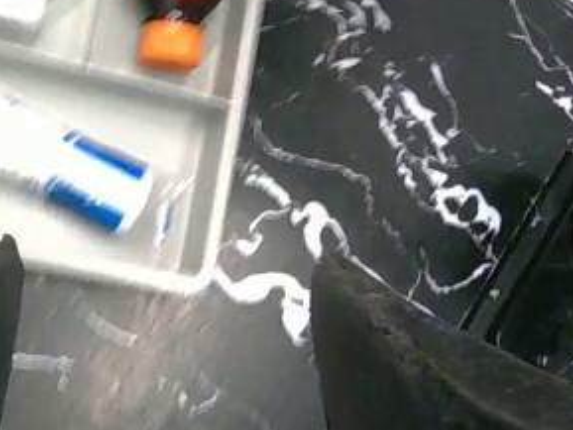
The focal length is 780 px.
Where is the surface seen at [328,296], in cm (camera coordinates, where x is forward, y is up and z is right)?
(13.0, -1.3, 0.6)

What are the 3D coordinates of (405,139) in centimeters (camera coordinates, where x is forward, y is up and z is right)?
(42.9, 4.1, 6.2)

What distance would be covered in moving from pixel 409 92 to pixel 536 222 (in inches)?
4.12

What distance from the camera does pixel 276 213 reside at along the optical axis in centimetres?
39.6

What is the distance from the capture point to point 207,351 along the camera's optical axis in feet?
1.240

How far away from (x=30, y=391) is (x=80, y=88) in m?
0.142

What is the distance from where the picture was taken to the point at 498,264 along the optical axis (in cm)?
44.8

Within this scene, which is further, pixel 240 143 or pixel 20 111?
pixel 240 143

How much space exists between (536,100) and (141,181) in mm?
246

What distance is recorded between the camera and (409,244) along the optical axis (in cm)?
42.6

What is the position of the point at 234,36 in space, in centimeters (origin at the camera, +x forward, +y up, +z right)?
(36.8, 8.5, -2.5)

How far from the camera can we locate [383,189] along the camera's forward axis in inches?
16.60

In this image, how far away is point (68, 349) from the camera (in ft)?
1.152

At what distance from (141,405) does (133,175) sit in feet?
0.361

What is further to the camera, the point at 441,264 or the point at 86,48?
the point at 441,264

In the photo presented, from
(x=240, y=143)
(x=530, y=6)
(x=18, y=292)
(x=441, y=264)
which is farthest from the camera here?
(x=530, y=6)

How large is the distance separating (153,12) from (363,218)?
6.05 inches

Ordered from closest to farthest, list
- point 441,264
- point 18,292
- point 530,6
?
point 18,292 → point 441,264 → point 530,6

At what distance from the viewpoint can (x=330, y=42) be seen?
0.414 metres

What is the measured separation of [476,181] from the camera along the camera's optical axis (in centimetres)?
44.5

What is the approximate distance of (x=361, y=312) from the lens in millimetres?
110

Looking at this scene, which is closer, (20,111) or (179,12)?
(20,111)

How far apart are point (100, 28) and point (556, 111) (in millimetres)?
267
